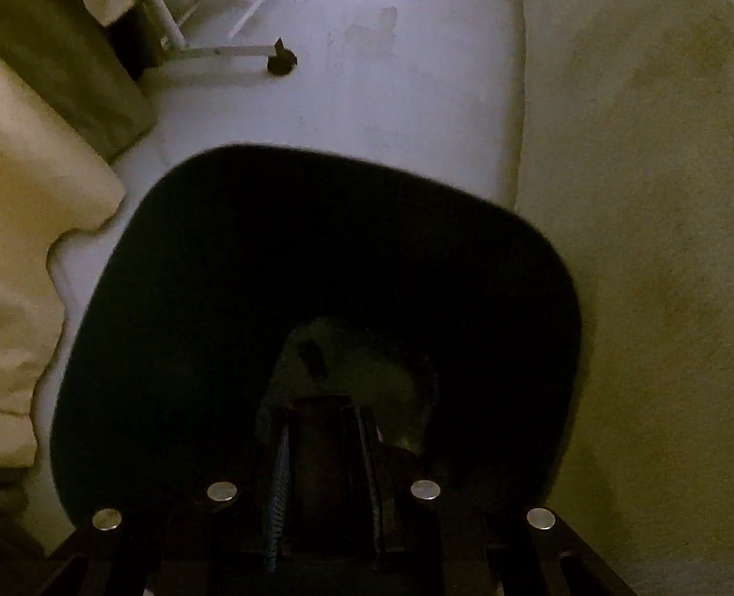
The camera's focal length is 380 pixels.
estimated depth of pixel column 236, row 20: 22 inches
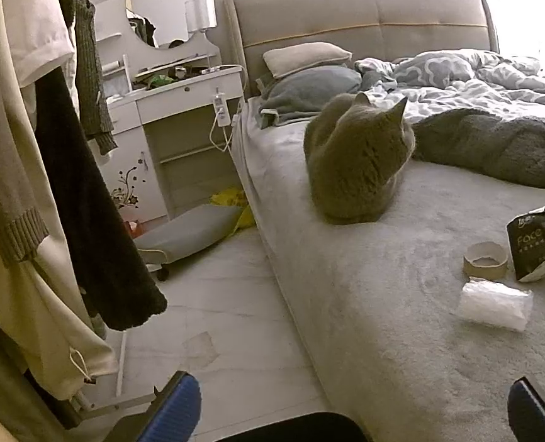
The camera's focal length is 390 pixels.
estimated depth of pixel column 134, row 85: 72 inches
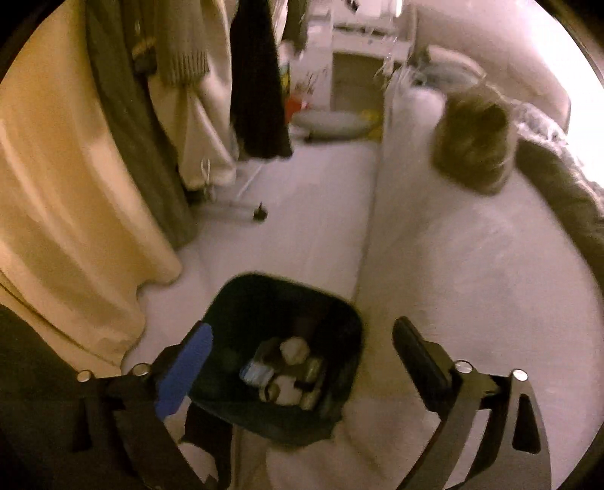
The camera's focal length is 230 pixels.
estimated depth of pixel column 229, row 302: 14 inches
